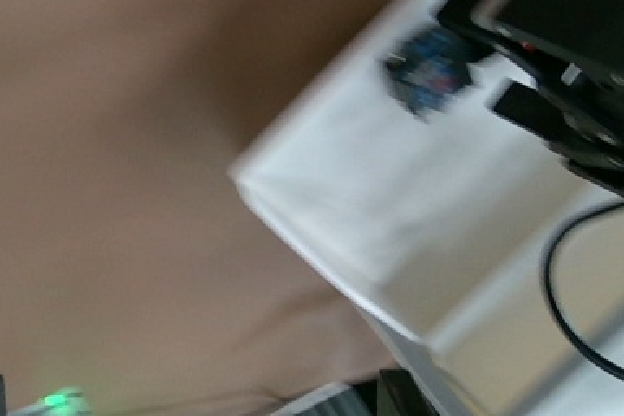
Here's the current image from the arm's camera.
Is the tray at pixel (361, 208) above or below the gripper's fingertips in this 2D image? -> above
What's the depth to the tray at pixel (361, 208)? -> 44.9 centimetres
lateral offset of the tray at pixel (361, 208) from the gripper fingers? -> 9.9 centimetres to the right
